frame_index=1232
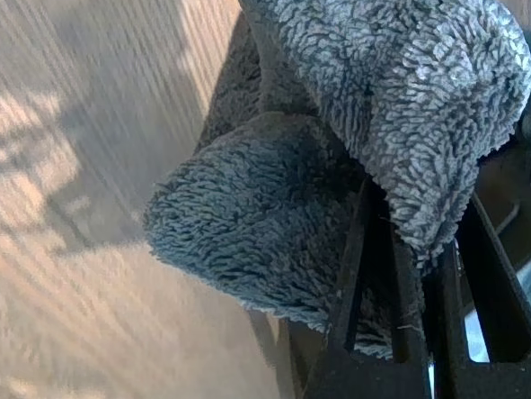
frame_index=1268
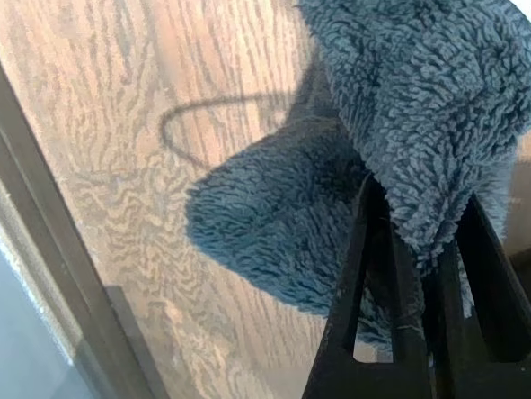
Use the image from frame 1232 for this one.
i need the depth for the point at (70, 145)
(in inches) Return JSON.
{"result_in": 18.5}
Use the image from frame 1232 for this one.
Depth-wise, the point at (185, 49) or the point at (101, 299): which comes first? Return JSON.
{"result": "point at (185, 49)"}
